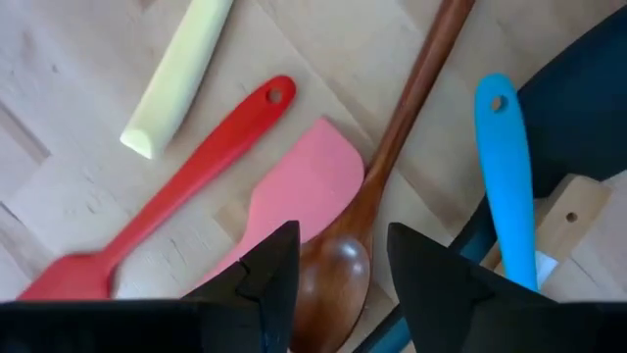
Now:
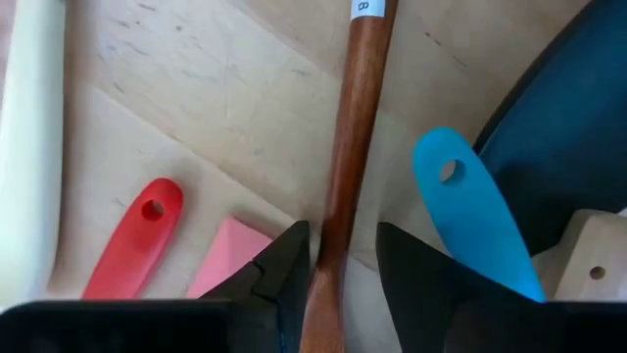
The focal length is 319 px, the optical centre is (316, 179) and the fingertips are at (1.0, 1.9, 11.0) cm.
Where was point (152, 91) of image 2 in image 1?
[294, 12]
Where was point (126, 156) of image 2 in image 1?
[261, 55]
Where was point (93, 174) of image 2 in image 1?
[231, 64]
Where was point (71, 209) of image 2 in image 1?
[207, 85]
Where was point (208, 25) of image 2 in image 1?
out of view
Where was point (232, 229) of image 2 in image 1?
[321, 127]
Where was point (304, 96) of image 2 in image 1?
[399, 45]
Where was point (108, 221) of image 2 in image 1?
[230, 100]
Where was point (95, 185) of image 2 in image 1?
[231, 71]
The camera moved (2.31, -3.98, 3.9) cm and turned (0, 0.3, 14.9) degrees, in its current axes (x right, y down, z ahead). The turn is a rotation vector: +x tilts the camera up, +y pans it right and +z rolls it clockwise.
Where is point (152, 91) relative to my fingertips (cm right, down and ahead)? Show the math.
Match in image 1: (294, 12)
Lens distortion: small
With the camera's turn undone = (294, 12) rotated by (0, -0.3, -14.9) degrees = (250, 23)
Parallax in x = 250 - 152 = 98 px
Pixels from centre = 250 - 316 = -66 px
Depth = (focal length × move right - pixels from centre × move ahead) / parallax = (319 × 2.31 - (-66) × 3.9) / 98 = (736.89 - (-257.4)) / 98 = 994.29 / 98 = 10.1 cm
Right of the camera = (x - centre x) × depth / focal length = (152 - 316) × 10.1 / 319 = -5.2 cm
Down from the camera = (y - centre y) × depth / focal length = (91 - 179) × 10.1 / 319 = -2.8 cm
Offset = (right, down, depth) - fingertips = (-5.2, -2.8, 10.1) - (1.0, 1.9, 11.0) = (-6.2, -4.7, -0.9) cm
Between the fingers? no
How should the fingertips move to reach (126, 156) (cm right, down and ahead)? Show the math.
Match in image 1: (261, 55)
Lens distortion: small
With the camera's turn undone = (261, 55) rotated by (0, -0.3, -14.9) degrees = (229, 73)
Parallax in x = 229 - 126 = 103 px
Pixels from centre = 229 - 316 = -87 px
Depth = (focal length × move right - pixels from centre × move ahead) / parallax = (319 × 2.31 - (-87) × 3.9) / 103 = (736.89 - (-339.3)) / 103 = 1076.19 / 103 = 10.4 cm
Right of the camera = (x - centre x) × depth / focal length = (126 - 316) × 10.4 / 319 = -6.2 cm
Down from the camera = (y - centre y) × depth / focal length = (156 - 179) × 10.4 / 319 = -0.7 cm
Offset = (right, down, depth) - fingertips = (-6.2, -0.7, 10.4) - (1.0, 1.9, 11.0) = (-7.2, -2.6, -0.6) cm
Between the fingers? no
